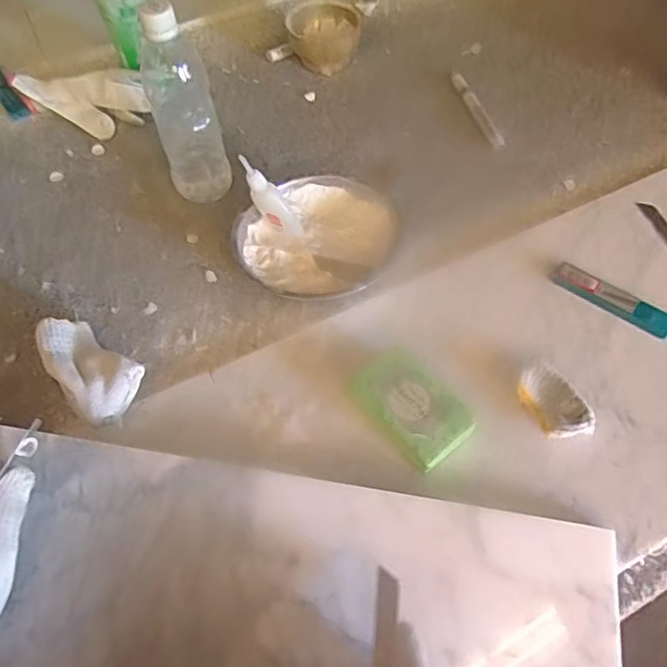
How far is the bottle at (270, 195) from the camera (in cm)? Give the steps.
Opposite edges: (238, 155), (301, 237)
Real size ≈ 9.9 cm
Size in pixels = sqrt((301 - 238)^2 + (237 - 155)^2) = 103 px
Focal length ≈ 580 px
Distance = focal length * real size / size in pixels = 580 * 9.9 / 103 = 55.7 cm
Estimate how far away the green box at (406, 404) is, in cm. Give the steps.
Opposite edges: (368, 363), (455, 450)
Real size ≈ 10.2 cm
Size in pixels = sqrt((455 - 368)^2 + (450 - 363)^2) = 123 px
Distance = focal length * real size / size in pixels = 580 * 10.2 / 123 = 48.1 cm
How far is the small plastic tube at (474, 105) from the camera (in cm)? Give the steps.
Opposite edges: (452, 71), (500, 147)
Real size ≈ 11.1 cm
Size in pixels = sqrt((500 - 452)^2 + (147 - 71)^2) = 90 px
Distance = focal length * real size / size in pixels = 580 * 11.1 / 90 = 71.5 cm
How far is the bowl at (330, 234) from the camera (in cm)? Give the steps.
Opposite edges: (233, 235), (397, 235)
Real size ≈ 16.4 cm
Size in pixels = 397 - 233 = 164 px
Distance = focal length * real size / size in pixels = 580 * 16.4 / 164 = 58.0 cm
